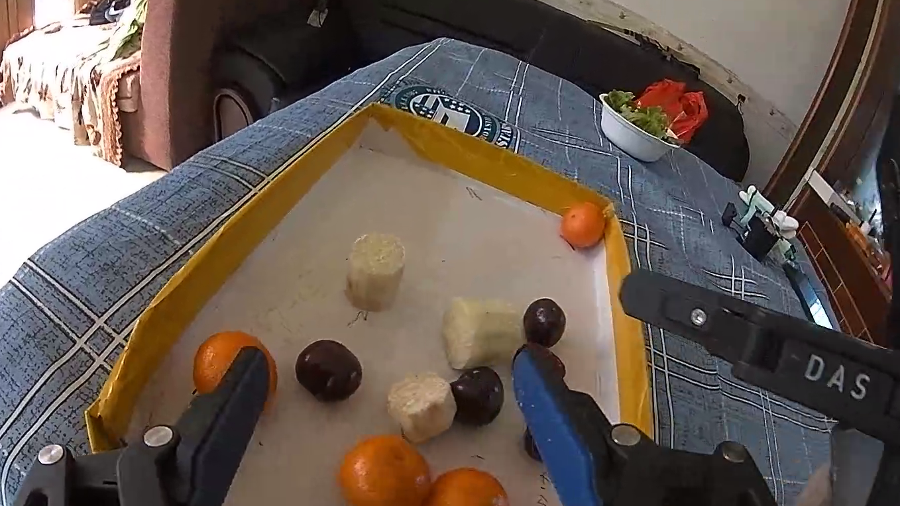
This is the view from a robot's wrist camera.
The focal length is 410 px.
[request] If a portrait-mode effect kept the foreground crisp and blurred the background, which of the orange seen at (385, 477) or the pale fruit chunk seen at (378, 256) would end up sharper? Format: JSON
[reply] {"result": "the orange"}
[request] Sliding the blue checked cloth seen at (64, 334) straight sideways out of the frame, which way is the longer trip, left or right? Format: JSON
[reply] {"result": "right"}
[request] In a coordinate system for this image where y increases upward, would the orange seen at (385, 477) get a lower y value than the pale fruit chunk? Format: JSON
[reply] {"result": "yes"}
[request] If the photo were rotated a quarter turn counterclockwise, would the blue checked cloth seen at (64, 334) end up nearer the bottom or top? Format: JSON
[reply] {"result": "bottom"}
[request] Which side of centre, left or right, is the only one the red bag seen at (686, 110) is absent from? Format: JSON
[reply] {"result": "left"}
